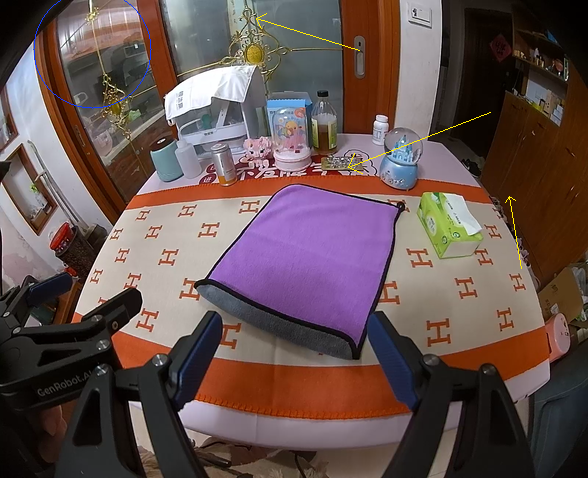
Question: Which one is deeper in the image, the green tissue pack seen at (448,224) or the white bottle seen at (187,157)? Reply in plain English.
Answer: As for the white bottle seen at (187,157) and the green tissue pack seen at (448,224), the farther away is the white bottle.

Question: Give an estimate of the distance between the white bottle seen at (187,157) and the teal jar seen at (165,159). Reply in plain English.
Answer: A string stretched from the white bottle seen at (187,157) to the teal jar seen at (165,159) would measure 8.6 cm.

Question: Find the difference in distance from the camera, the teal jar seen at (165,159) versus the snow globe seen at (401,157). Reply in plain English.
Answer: The extra depth of the teal jar seen at (165,159) over the snow globe seen at (401,157) is 11.7 cm.

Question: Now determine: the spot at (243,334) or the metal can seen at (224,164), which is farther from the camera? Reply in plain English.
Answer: Looking at the spot at (243,334) and the metal can seen at (224,164), the one further back is the metal can seen at (224,164).

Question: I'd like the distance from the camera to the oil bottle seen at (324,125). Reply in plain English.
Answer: Along the camera's viewing axis, the oil bottle seen at (324,125) is 55.9 cm out.

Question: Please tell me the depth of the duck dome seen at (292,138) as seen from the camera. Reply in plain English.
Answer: The duck dome seen at (292,138) sits 55.6 cm from the camera.

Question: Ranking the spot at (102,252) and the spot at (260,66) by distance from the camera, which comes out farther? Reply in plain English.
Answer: Given the spot at (102,252) and the spot at (260,66), the farther one from the lens is the spot at (260,66).

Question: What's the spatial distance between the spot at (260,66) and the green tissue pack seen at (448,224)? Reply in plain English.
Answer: The Euclidean distance from the spot at (260,66) to the green tissue pack seen at (448,224) measures 74.7 cm.

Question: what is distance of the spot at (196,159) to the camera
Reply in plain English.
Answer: The estimated depth of the spot at (196,159) from the camera is 61.3 cm.

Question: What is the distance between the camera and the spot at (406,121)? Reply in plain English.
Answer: The z-distance from the camera to the spot at (406,121) is 67.6 cm.

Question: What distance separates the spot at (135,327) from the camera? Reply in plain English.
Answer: The estimated depth of the spot at (135,327) from the camera is 34.5 cm.

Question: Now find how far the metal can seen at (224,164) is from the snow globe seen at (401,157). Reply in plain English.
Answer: The snow globe seen at (401,157) and the metal can seen at (224,164) are 44.6 cm apart.

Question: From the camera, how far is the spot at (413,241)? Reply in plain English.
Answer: From the viewpoint of this photo, the spot at (413,241) is 41.5 cm away.

